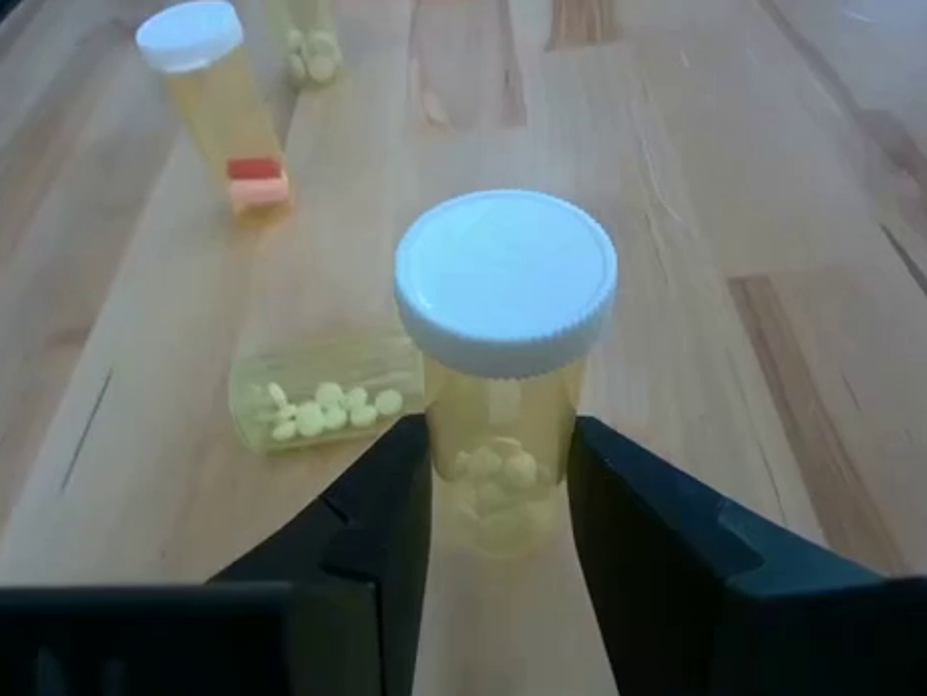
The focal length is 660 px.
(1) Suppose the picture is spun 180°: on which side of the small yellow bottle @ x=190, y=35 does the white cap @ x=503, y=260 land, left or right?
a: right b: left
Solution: b
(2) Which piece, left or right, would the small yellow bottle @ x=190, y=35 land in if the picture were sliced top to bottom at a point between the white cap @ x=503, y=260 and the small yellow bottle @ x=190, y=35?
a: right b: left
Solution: b
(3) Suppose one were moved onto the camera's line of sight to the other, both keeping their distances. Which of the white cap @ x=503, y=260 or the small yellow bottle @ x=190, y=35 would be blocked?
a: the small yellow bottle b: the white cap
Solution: a
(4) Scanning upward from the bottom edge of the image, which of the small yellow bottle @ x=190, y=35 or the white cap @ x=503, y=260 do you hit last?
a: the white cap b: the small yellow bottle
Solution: b
